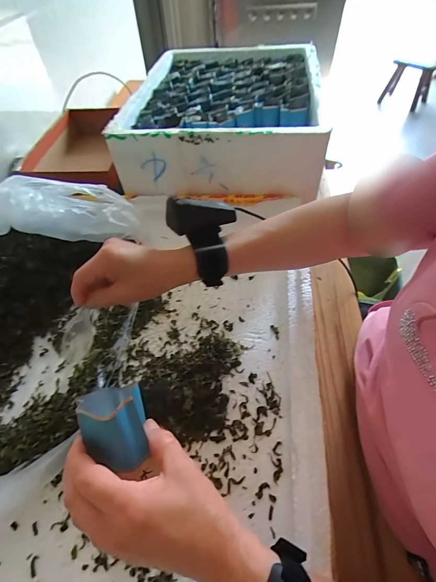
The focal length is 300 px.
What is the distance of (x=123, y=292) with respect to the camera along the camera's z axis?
12.37 inches

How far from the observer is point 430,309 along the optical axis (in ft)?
0.735

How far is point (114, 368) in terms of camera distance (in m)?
0.380

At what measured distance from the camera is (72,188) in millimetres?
420

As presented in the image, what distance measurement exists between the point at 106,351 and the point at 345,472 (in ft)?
1.027

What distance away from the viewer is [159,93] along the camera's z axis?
664 millimetres

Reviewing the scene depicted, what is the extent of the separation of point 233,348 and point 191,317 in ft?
0.259

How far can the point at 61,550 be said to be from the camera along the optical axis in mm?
283

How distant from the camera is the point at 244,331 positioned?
41.4 cm

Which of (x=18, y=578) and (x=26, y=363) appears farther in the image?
(x=26, y=363)

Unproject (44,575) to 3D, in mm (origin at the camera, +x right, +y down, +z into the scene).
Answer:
(-156, 255, 273)

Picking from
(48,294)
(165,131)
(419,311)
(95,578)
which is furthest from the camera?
(165,131)

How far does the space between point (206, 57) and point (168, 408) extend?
87.5 centimetres

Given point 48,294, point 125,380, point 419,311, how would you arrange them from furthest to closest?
point 48,294 → point 125,380 → point 419,311

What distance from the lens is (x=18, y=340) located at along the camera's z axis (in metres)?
0.414

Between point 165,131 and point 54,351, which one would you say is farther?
point 165,131

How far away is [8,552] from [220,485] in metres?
0.206

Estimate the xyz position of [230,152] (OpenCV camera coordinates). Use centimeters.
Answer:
(2.1, -23.0, 50.5)

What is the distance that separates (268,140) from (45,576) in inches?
23.10

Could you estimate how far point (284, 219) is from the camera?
14.03 inches

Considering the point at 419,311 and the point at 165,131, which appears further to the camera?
the point at 165,131

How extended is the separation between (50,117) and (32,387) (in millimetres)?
859

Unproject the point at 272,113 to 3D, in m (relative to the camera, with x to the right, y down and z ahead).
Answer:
(0.100, -0.324, 0.556)
